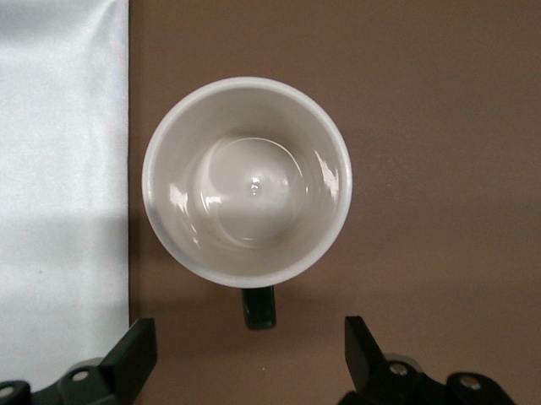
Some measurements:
The alignment correction needed for the cup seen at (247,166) in the gripper's frame is 0.2 inches left and 3.1 inches up.
Measured along the approach axis, the fingertips are short of the cup by 2.9 inches.
